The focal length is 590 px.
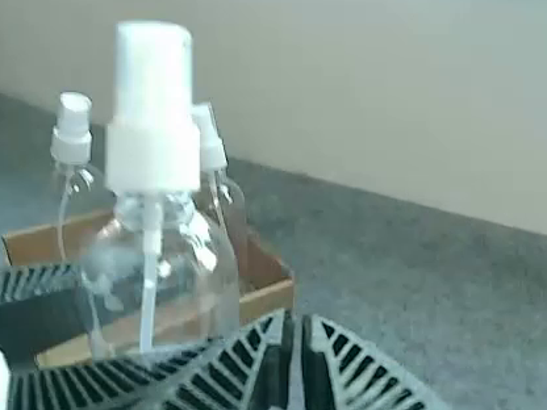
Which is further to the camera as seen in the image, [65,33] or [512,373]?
[65,33]

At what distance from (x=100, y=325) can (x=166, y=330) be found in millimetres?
17

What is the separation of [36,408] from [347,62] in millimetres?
440

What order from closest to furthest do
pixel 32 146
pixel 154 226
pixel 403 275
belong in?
pixel 154 226 < pixel 403 275 < pixel 32 146

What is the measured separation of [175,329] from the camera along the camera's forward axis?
0.154m

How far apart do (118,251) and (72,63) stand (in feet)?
1.997

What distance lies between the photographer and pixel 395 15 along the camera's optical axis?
0.484m

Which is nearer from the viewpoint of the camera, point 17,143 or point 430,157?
point 430,157

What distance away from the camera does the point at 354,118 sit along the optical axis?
54.6cm

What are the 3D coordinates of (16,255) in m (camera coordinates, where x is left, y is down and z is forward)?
(0.179, 0.036, 0.440)

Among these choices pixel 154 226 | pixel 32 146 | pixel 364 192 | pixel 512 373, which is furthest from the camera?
pixel 32 146

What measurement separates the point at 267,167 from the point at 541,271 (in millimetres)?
288

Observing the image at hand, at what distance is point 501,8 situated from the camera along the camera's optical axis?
437 mm

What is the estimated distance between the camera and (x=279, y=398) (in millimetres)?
116

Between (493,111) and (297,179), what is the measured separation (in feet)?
0.663

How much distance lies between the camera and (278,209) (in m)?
0.542

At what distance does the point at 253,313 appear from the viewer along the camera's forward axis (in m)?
0.375

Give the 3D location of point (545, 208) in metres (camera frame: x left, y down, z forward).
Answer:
(-0.231, 0.003, 0.486)

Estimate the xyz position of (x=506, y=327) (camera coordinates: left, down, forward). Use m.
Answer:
(-0.162, 0.086, 0.397)

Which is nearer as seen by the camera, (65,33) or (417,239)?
(417,239)

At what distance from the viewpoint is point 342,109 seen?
0.549 metres

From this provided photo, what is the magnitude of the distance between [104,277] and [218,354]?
5.2cm

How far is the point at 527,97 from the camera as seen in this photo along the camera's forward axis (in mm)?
455
